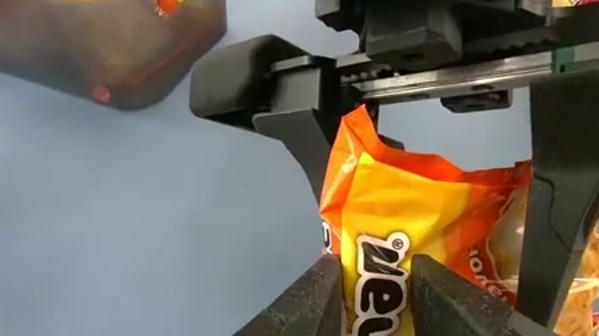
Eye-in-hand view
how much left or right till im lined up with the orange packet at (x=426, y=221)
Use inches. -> right by 0.5 inches
